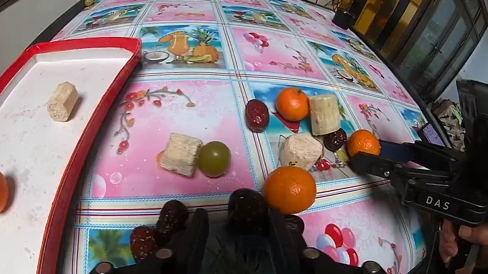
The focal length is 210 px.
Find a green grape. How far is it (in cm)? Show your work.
Pixel: (215, 157)
Endpoints: (207, 176), (221, 142)
Size in the image = √((221 − 207)² + (176 − 142)²) = 37 px
Physical size ≈ 2.5 cm
Depth = focal length × physical size ÷ size in the image = 210 × 2.5 ÷ 37 = 14.2 cm
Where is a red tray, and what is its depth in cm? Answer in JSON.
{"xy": [95, 126], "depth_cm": 13.0}
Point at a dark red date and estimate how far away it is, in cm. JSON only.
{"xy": [247, 205], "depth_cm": 11.7}
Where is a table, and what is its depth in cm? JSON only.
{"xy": [186, 115], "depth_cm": 18.0}
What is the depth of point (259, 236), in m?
0.136
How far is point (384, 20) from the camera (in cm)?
93.5
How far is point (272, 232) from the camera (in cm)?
9.8
